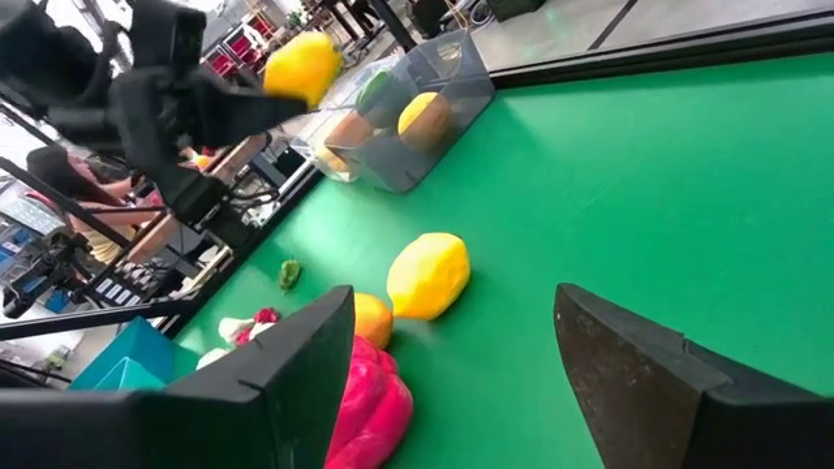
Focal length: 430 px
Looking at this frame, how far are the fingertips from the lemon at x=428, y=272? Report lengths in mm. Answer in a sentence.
From the fingertips, the distance to the lemon at x=428, y=272 comes to 198 mm.
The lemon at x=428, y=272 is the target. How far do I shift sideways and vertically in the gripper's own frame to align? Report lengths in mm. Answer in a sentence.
To center the lemon at x=428, y=272 on the tool axis, the gripper moves 2 mm left and 79 mm down.
